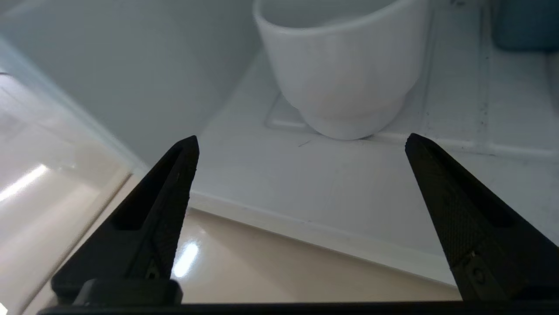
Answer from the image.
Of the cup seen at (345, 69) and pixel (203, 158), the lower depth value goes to the cup seen at (345, 69).
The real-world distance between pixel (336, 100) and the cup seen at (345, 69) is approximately 2.0 centimeters.
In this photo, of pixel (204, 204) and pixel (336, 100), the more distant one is pixel (204, 204).
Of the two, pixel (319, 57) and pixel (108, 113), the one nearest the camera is pixel (319, 57).
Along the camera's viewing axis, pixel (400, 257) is 14.1 centimeters out.
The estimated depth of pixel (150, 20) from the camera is 16.2 centimeters.
